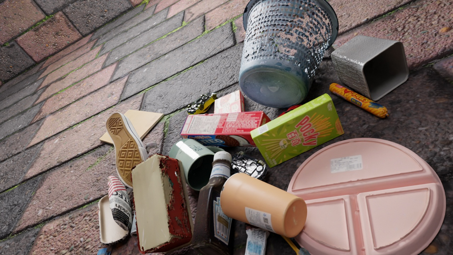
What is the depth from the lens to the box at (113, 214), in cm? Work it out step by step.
Opposite edges: (112, 175), (116, 242)
Physical size across the view ~ 14.8 cm
Apparent size = sqrt((116 - 112)**2 + (242 - 175)**2) = 67 px
Focal length ~ 320 px
Depth = focal length * physical size / apparent size = 320 * 14.8 / 67 = 70.7 cm
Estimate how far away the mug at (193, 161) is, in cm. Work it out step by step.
Opposite edges: (215, 146), (193, 189)
Physical size across the view ~ 10.3 cm
Apparent size = sqrt((215 - 193)**2 + (189 - 146)**2) = 48 px
Depth = focal length * physical size / apparent size = 320 * 10.3 / 48 = 68.7 cm
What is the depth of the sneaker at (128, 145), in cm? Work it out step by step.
Opposite edges: (116, 112), (131, 188)
Physical size across the view ~ 20.0 cm
Apparent size = sqrt((131 - 116)**2 + (188 - 112)**2) = 77 px
Depth = focal length * physical size / apparent size = 320 * 20.0 / 77 = 83.1 cm
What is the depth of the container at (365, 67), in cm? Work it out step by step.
Opposite edges: (334, 67), (408, 67)
Physical size across the view ~ 14.7 cm
Apparent size = 408 - 334 = 74 px
Depth = focal length * physical size / apparent size = 320 * 14.7 / 74 = 63.6 cm
